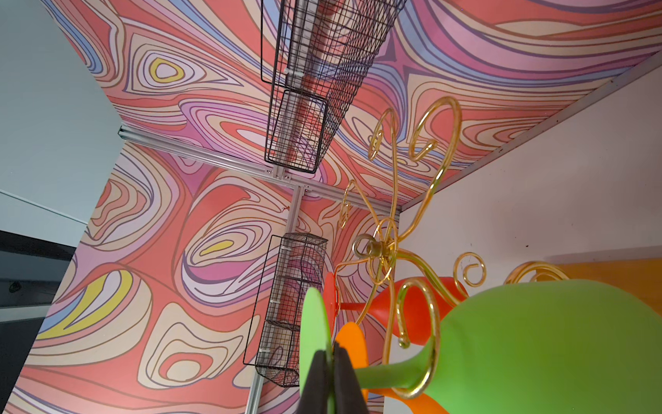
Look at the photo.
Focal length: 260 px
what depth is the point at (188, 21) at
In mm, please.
475 millimeters

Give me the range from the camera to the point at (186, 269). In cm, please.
76.8 centimeters

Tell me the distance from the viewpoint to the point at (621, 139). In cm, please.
35.8 centimeters

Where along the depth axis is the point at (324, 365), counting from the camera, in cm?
8.2 centimeters

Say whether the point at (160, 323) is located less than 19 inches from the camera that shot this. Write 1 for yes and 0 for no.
0

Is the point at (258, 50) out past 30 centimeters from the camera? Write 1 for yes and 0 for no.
1

